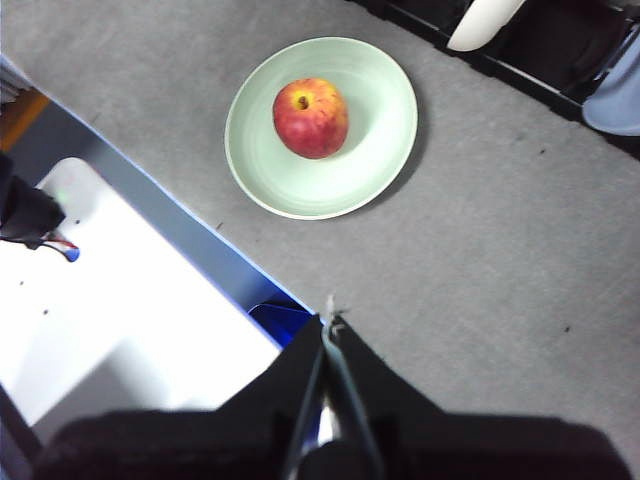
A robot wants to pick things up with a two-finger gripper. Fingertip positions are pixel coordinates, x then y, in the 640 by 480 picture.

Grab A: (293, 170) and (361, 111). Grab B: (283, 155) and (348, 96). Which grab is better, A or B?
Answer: B

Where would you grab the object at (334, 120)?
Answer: [[271, 142], [354, 102]]

